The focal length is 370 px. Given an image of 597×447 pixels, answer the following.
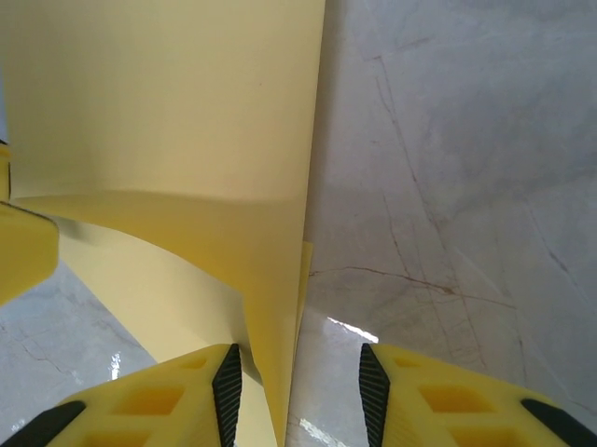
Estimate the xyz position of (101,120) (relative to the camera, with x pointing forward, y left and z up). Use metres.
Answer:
(0.133, 0.071, 0.038)

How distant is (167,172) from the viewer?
0.123 metres

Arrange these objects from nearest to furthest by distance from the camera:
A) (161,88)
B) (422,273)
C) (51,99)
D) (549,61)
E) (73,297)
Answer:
(549,61) → (422,273) → (161,88) → (51,99) → (73,297)

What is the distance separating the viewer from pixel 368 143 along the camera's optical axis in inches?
3.56

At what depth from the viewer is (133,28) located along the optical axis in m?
0.117

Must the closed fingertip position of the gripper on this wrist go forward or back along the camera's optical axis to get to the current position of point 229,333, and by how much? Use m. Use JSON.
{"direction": "forward", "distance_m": 0.027}

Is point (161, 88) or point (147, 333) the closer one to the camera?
point (161, 88)

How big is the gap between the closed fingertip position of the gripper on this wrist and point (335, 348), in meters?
0.018

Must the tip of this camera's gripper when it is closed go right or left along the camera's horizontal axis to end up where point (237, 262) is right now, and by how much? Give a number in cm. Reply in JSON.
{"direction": "left", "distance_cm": 1.9}

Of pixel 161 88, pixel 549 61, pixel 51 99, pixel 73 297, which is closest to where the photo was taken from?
pixel 549 61

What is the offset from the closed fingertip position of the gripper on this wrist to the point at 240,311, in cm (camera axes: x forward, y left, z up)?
(2.5, 1.9, 0.7)

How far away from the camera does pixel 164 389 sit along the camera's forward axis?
2.75 inches

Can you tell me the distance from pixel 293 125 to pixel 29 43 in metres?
0.117

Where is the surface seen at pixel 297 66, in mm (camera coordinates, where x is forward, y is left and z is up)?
(95, -1, 41)

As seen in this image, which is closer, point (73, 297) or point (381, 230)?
point (381, 230)

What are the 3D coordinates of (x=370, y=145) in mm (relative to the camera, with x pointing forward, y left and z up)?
(90, -19, 20)

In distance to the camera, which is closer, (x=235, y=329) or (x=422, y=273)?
(x=422, y=273)

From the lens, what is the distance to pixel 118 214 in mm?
135

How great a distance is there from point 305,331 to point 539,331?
60mm

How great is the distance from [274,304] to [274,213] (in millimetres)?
28

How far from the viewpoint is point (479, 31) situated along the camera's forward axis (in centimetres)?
7.5

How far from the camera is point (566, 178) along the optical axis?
2.89 inches

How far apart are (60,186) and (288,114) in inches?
3.69

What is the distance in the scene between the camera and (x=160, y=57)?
0.374 ft

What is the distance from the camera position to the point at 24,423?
21.8 centimetres

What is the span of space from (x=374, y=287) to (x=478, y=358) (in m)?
0.030
